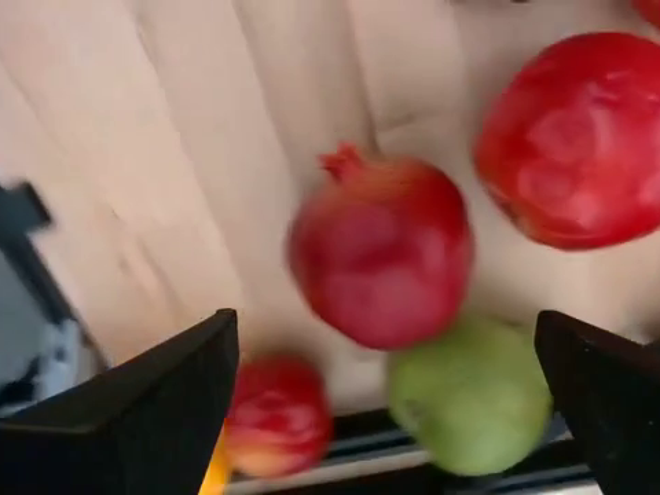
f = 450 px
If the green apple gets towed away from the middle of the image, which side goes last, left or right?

left

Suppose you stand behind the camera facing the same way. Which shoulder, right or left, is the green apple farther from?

left

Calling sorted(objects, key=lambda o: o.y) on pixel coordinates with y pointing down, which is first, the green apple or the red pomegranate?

the red pomegranate

